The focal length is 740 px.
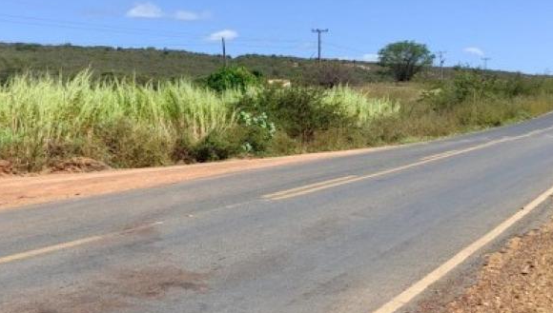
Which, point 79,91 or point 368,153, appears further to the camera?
point 368,153

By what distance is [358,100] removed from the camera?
3933cm

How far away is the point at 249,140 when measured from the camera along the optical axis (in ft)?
80.8

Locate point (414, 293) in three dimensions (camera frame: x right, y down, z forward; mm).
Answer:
(1268, 1266, 6812)

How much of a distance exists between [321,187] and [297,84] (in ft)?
52.2

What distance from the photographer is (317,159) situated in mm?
22166

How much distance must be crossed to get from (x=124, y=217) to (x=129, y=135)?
10462 mm

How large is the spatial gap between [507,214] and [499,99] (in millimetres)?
45853

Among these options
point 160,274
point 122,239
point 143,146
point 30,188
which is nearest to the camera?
point 160,274

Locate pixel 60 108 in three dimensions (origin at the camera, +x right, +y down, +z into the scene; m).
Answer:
(-5.81, -1.28, 19.64)

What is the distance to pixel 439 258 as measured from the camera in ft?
27.2

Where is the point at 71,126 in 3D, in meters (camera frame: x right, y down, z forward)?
(-5.46, -0.81, 19.42)

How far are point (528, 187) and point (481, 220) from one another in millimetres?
4510

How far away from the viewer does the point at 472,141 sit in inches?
1212

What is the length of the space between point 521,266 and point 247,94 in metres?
21.0

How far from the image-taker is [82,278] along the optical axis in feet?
22.2

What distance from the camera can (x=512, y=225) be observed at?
10.5m

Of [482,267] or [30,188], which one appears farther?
[30,188]

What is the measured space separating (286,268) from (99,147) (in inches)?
520

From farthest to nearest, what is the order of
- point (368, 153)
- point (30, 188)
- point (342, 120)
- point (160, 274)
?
1. point (342, 120)
2. point (368, 153)
3. point (30, 188)
4. point (160, 274)

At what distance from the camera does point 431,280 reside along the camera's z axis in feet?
24.0

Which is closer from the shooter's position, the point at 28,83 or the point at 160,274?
the point at 160,274

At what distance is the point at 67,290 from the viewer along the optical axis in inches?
249
